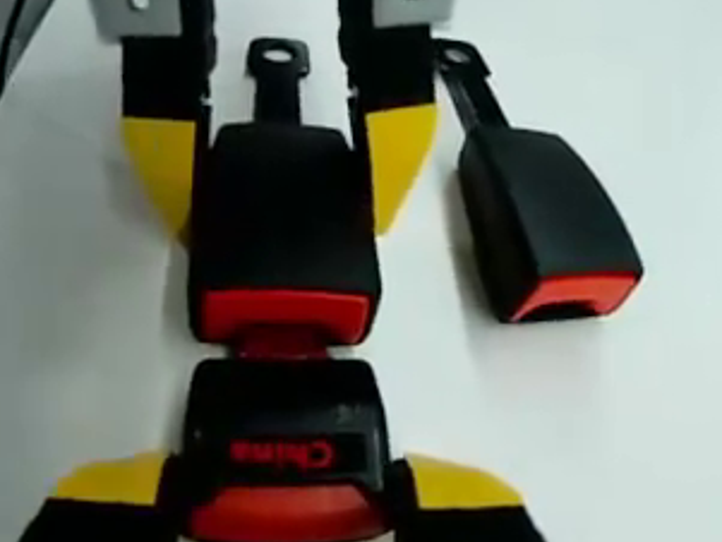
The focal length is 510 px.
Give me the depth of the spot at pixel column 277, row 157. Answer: 14.9 centimeters
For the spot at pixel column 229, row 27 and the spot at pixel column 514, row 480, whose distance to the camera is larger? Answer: The spot at pixel column 229, row 27
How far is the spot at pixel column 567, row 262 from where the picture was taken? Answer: 14.6 centimeters
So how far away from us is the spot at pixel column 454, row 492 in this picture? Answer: 9.3 centimeters
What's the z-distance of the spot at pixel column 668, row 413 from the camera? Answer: 15.9 centimeters
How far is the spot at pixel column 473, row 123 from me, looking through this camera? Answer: 20.6 centimeters
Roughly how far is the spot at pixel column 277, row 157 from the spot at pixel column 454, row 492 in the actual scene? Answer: 10.6 centimeters
